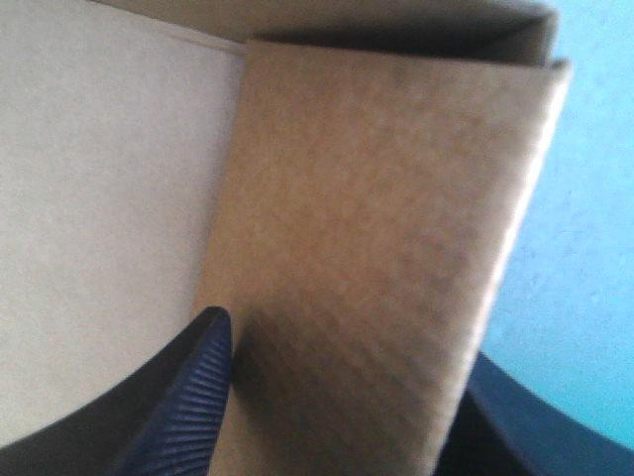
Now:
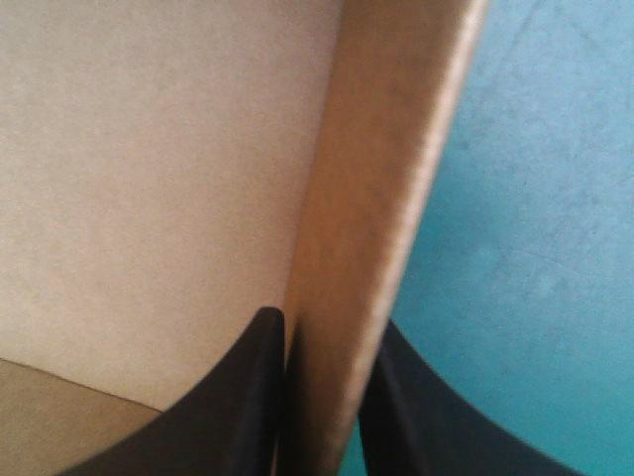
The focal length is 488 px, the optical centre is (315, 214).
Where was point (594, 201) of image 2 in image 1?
[530, 254]
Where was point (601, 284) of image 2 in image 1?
[541, 326]
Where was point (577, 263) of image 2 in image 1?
[520, 309]
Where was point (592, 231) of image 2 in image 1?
[531, 280]
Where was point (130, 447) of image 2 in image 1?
on the gripper
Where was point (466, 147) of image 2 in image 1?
hidden
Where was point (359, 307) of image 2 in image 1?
moved
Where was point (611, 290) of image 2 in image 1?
[550, 330]
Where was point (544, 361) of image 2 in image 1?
hidden
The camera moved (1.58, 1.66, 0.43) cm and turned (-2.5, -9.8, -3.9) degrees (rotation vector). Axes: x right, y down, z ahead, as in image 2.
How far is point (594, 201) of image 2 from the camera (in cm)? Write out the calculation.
Match in image 1: (530, 254)
Lens distortion: small
Corrected for the turn = (530, 254) rotated by (2.5, 9.8, 3.9) degrees = (635, 254)
Parallax in y = 254 - 201 = 53 px
Pixels from centre = 254 - 214 = 40 px
Depth = (focal length * move down - pixels from centre * move ahead) / parallax = (488 * 1.66 - 40 * 0.43) / 53 = (810.08 - 17.2) / 53 = 792.88 / 53 = 15.0 cm
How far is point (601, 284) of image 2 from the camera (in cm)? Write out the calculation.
Match in image 1: (541, 326)
Lens distortion: small
Corrected for the turn = (541, 326) rotated by (2.5, 9.8, 3.9) degrees = (641, 333)
Parallax in y = 333 - 284 = 49 px
Pixels from centre = 333 - 214 = 119 px
Depth = (focal length * move down - pixels from centre * move ahead) / parallax = (488 * 1.66 - 119 * 0.43) / 49 = (810.08 - 51.17) / 49 = 758.91 / 49 = 15.5 cm
